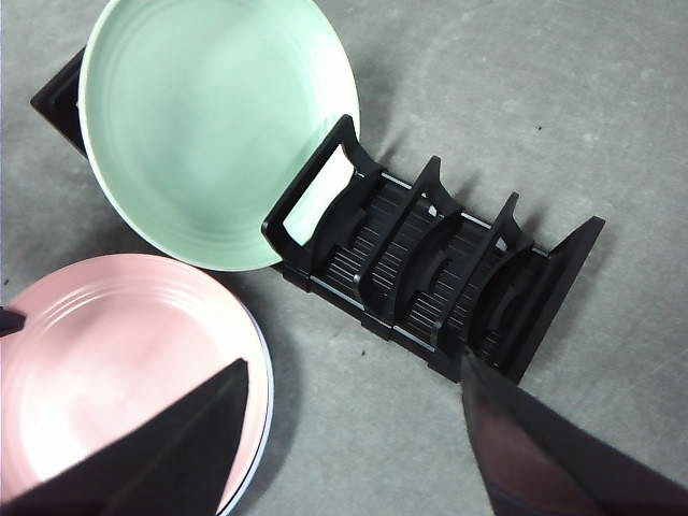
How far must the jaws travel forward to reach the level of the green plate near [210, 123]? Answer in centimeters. 23.9 cm in the pointing direction.
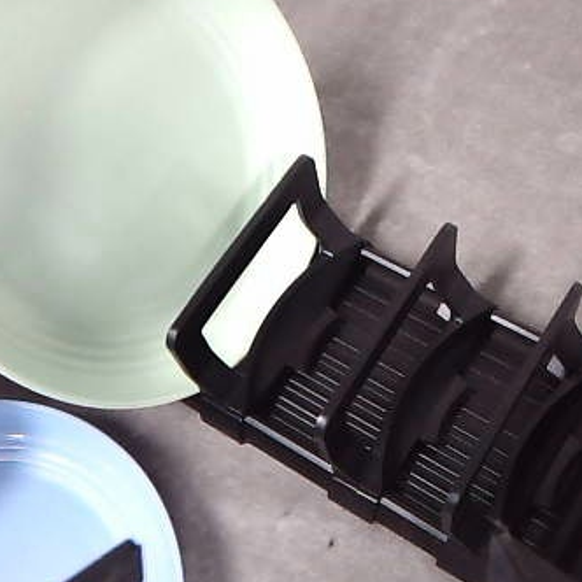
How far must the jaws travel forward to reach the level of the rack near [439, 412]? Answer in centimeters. 22.0 cm in the pointing direction.
